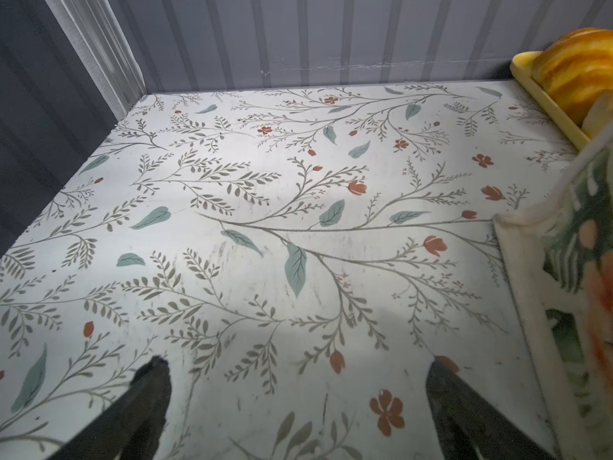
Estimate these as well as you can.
### Can you tell how far the spot at (413, 441) is from the camera? (in cm) Leave out the unit.
12.0

### camera distance: the spot at (388, 309) less than the spot at (120, 110)? Return a boolean.
True

### The spot at (248, 316) is how far from the spot at (112, 181)? (in cm) Leave out the unit.
19.9

### At what distance from the camera does the spot at (459, 305) appear? (in cm) Leave out the unit.
15.8

### How far does the camera sit from the spot at (248, 316)? (in cm) Leave out the unit.
15.8

